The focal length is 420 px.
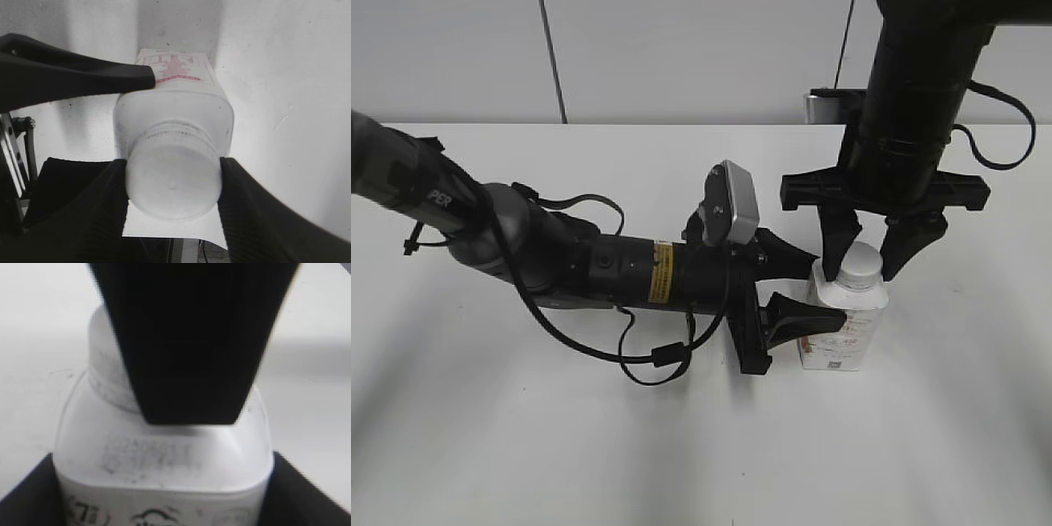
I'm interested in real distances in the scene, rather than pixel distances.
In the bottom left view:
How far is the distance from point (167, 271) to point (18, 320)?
33.8cm

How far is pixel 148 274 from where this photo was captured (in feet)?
0.198

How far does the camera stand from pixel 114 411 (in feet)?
0.331

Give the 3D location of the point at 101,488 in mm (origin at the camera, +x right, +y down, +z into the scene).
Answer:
(-17, 22, 98)

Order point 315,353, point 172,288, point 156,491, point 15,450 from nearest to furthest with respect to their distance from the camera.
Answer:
point 172,288 < point 156,491 < point 15,450 < point 315,353

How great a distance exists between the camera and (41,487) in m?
0.097

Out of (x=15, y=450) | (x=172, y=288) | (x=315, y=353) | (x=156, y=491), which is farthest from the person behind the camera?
(x=315, y=353)

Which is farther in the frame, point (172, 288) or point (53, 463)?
point (53, 463)

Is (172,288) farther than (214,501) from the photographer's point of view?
No

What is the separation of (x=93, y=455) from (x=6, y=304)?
0.339 metres

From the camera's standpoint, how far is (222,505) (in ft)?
0.331

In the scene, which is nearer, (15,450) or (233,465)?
(233,465)

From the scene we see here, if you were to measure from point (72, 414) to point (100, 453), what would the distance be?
0.56 inches

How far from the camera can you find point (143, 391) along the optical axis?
3.42 inches

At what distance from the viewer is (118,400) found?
3.90 inches

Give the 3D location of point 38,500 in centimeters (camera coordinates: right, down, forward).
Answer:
(-3.0, 2.3, 9.2)

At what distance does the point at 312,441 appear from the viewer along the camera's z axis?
0.252 metres

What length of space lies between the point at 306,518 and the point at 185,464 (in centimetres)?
2.7

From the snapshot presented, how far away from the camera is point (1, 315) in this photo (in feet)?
1.223

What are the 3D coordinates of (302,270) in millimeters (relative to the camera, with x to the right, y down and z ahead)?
(141, -138, 467)

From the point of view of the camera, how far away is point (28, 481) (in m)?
0.099

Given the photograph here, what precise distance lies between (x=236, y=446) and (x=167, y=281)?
5.4 centimetres

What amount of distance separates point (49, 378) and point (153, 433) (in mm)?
214
